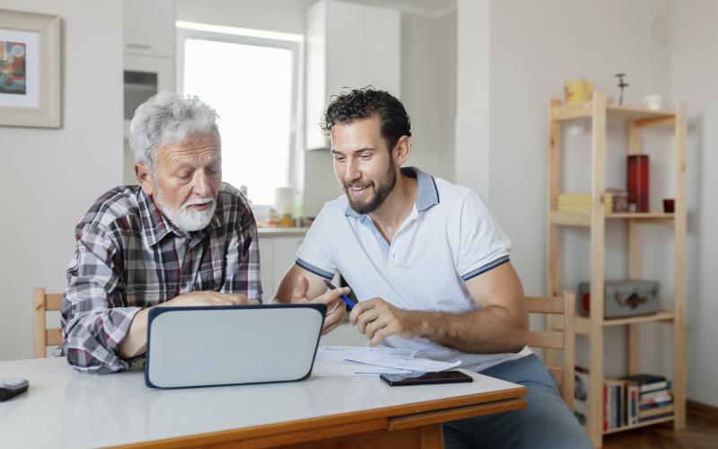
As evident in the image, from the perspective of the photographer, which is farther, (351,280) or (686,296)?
(686,296)

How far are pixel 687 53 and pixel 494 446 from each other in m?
3.12

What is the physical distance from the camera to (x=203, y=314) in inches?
46.7

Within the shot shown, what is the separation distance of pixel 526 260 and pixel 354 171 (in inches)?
70.5

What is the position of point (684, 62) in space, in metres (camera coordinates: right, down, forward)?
(1.89, -0.94, 3.98)

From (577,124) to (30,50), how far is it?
260cm

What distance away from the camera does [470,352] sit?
181 centimetres

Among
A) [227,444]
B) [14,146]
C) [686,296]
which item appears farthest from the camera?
[686,296]

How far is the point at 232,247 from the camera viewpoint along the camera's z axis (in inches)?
74.0

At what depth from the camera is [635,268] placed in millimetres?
3883

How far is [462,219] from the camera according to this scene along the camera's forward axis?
193 cm

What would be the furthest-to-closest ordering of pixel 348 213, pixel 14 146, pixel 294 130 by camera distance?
pixel 294 130 → pixel 14 146 → pixel 348 213

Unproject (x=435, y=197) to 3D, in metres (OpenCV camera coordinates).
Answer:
(0.22, -0.08, 1.97)

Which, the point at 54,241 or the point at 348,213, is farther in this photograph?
the point at 54,241

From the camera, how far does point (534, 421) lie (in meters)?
1.70

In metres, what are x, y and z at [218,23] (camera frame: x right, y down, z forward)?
(-1.07, -1.53, 5.23)

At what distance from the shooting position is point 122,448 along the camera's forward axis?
954 mm

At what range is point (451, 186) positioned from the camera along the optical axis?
1999 millimetres

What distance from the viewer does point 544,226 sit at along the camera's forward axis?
3545mm

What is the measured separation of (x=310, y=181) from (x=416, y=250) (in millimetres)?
3633

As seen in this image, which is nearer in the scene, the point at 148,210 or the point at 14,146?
the point at 148,210

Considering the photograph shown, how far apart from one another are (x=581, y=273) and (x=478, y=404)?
8.46ft

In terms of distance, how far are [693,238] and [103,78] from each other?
3.24m
